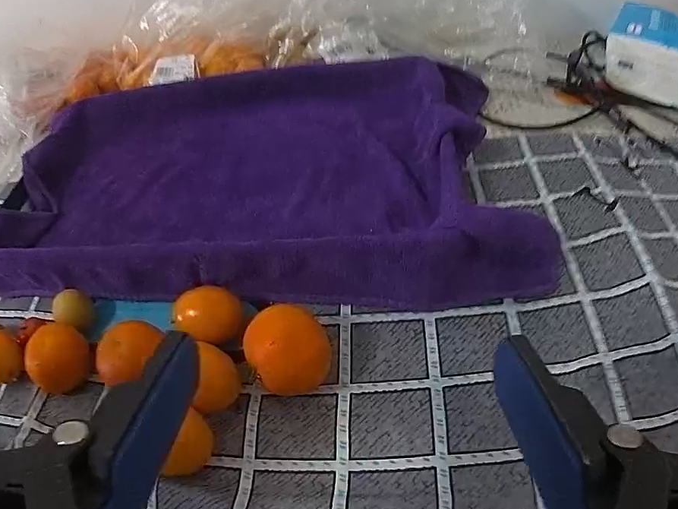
is the large orange @ (287, 346) down or up from the purple towel @ (312, 184) in the photo? one word answer
down

So to get the purple towel @ (312, 184) to the large orange @ (287, 346), are we moving it closer to the camera or farther from the camera?
closer

Is the large orange @ (287, 346) slimmer than 2 inches?
Yes

